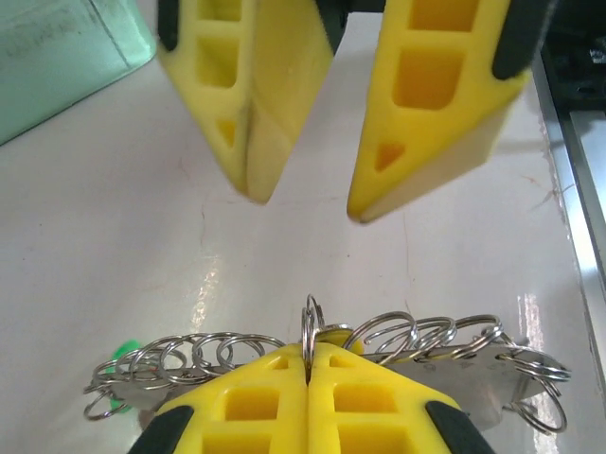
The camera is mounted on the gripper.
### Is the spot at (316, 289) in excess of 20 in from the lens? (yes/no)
No.

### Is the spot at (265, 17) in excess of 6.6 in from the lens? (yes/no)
No.

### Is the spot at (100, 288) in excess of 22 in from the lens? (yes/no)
No.

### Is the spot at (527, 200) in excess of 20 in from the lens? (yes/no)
No.

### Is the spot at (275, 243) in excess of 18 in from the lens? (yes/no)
No.

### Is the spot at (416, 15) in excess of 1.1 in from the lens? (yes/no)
Yes.

